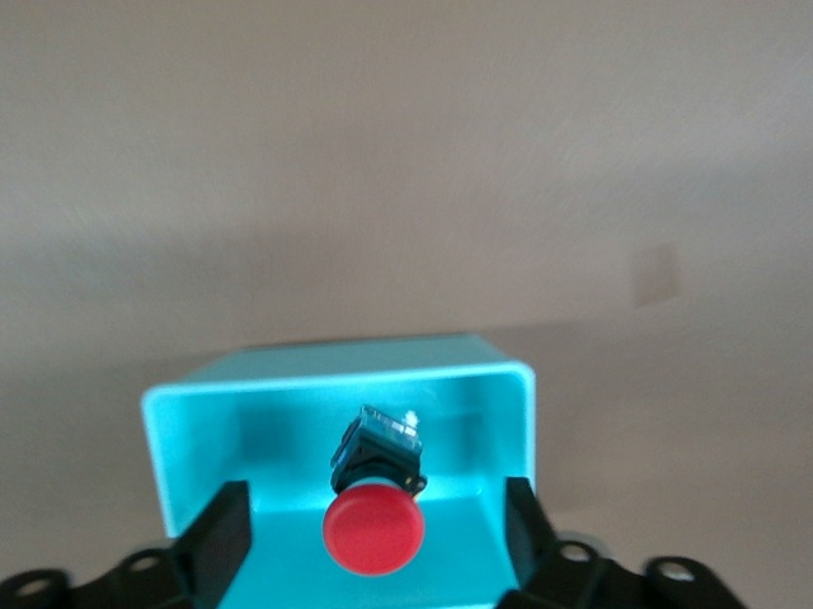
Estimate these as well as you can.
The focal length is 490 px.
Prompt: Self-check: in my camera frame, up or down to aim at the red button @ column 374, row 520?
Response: Down

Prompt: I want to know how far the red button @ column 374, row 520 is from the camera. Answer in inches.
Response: 7.1 inches

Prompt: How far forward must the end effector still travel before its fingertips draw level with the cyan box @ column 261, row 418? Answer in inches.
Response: 3.5 inches

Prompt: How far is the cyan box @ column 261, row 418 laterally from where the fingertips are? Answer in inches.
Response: Left by 2.6 inches

